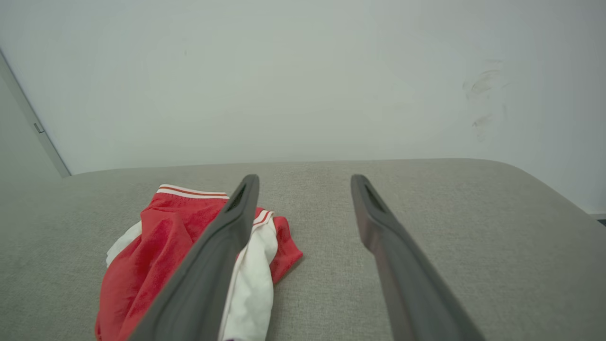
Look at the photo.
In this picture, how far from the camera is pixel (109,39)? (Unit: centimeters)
62.3 cm

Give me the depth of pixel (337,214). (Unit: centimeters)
31.8 cm

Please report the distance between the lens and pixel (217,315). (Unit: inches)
2.6 in

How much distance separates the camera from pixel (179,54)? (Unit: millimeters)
614 mm

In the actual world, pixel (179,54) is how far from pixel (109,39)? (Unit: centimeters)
21.6 cm

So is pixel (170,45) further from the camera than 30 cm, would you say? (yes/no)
yes

